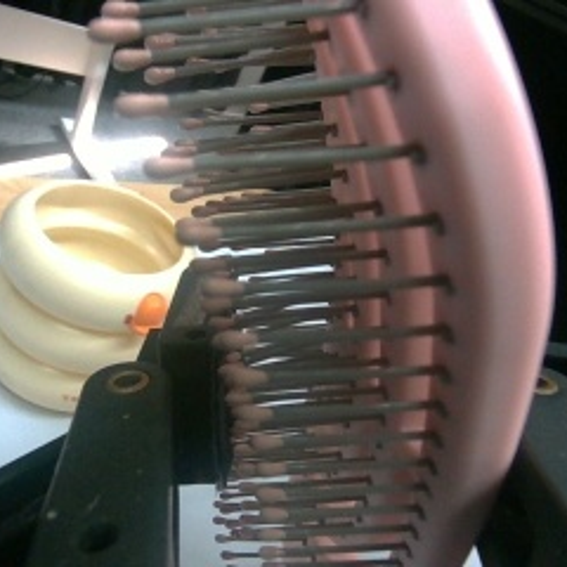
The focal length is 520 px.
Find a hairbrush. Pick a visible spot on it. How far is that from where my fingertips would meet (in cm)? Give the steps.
Where the fingertips would meet: pixel (296, 318), depth ≈ 11.4 cm
Hairbrush: pixel (376, 265), depth ≈ 6.5 cm
Ahead = object depth - fingertip depth = 6.5 - 11.4 = -4.9 cm
Right of the fingertips ≈ 0.6 cm
Down from the fingertips ≈ -1.0 cm
Distance = √(ahead² + right² + down²) = √((-4.9)² + 0.6² + (-1.0)²) = 5.0 cm
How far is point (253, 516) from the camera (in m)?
0.09
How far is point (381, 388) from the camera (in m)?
0.07
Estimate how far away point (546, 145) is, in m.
1.07
